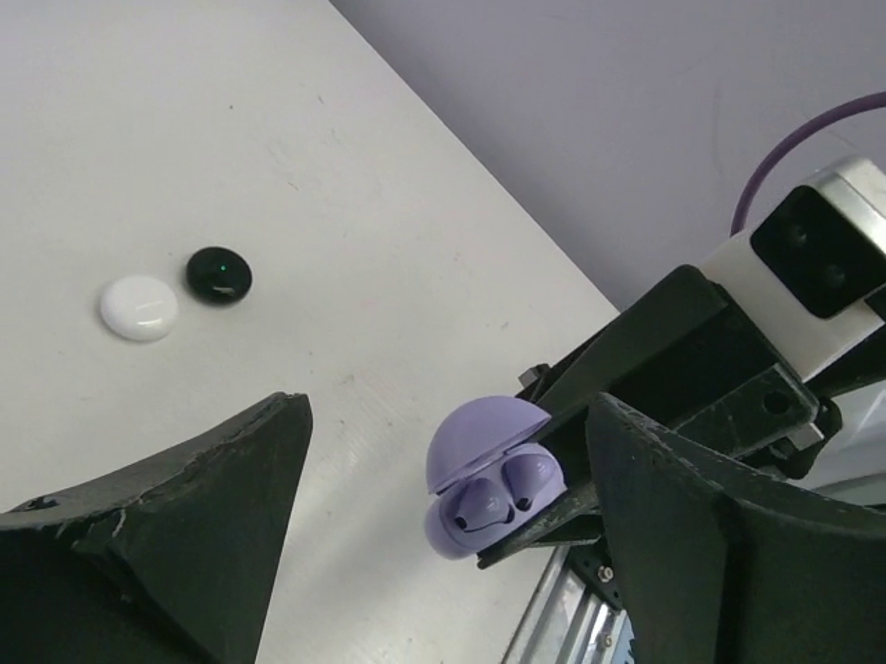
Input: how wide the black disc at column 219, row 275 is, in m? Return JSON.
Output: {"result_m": 0.047}
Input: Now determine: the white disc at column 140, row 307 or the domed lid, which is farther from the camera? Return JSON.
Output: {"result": "white disc"}
